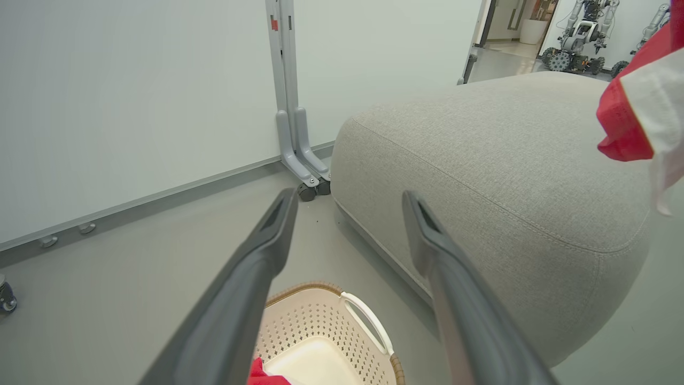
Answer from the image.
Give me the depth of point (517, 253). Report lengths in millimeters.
329 mm.
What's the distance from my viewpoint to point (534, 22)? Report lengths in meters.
4.125 m.
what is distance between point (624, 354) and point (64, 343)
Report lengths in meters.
1.122 m.
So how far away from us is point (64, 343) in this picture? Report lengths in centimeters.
46.7 cm.
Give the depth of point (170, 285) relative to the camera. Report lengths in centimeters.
58.6 cm.
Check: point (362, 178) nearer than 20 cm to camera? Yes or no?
No.
